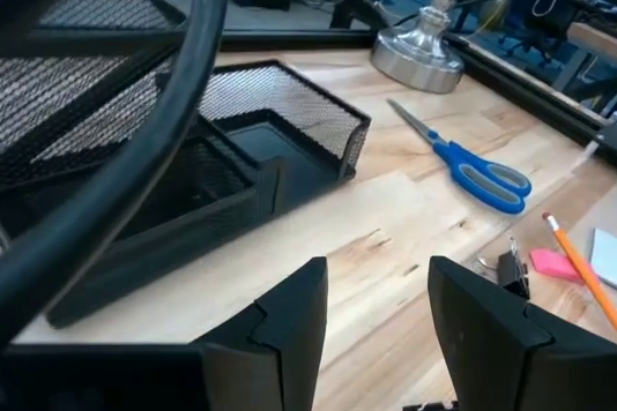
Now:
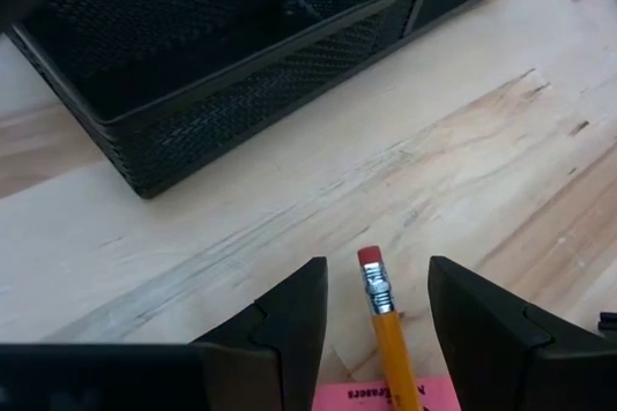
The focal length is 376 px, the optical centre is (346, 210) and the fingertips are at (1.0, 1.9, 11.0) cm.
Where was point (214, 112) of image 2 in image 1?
[131, 262]
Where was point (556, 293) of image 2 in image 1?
[378, 395]
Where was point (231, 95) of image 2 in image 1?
[146, 250]
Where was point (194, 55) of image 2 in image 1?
[118, 226]
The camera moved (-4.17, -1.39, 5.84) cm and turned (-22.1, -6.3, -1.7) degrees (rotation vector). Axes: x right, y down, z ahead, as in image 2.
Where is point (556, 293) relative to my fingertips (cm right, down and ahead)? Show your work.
Same point in image 1: (378, 395)
Lens distortion: small
With the camera's turn undone = (378, 395) rotated by (22.1, 6.3, 1.7) degrees = (412, 240)
Parallax in x = 412 − 556 = -144 px
Pixels from centre = 412 − 346 = 66 px
Depth = (focal length × move right − pixels from centre × move ahead) ÷ parallax = (376 × (-4.17) − 66 × 5.84) ÷ (-144) = (-1567.92 − 385.44) ÷ (-144) = -1953.36 ÷ (-144) = 13.6 cm
Right of the camera = (x − centre x) × depth ÷ focal length = (556 − 346) × 13.6 ÷ 376 = 7.6 cm
Down from the camera = (y − centre y) × depth ÷ focal length = (293 − 210) × 13.6 ÷ 376 = 3.0 cm
From the fingertips = (right, down, depth) − fingertips = (7.6, 3.0, 13.6) − (1.0, 1.9, 11.0) = (6.6, 1.1, 2.6) cm
Between the fingers? no
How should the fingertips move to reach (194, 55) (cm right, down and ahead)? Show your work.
Same point in image 1: (118, 226)
Lens distortion: small
With the camera's turn undone = (118, 226) rotated by (22.1, 6.3, 1.7) degrees = (161, 73)
Parallax in x = 161 − 194 = -33 px
Pixels from centre = 161 − 346 = -185 px
Depth = (focal length × move right − pixels from centre × move ahead) ÷ parallax = (376 × (-4.17) − (-185) × 5.84) ÷ (-33) = (-1567.92 − (-1080.4)) ÷ (-33) = -487.52 ÷ (-33) = 14.8 cm
Right of the camera ≈ -6.1 cm
Down from the camera ≈ -6.2 cm
From the fingertips = (right, down, depth) − fingertips = (-6.1, -6.2, 14.8) − (1.0, 1.9, 11.0) = (-7.1, -8.1, 3.8) cm
Between the fingers? no
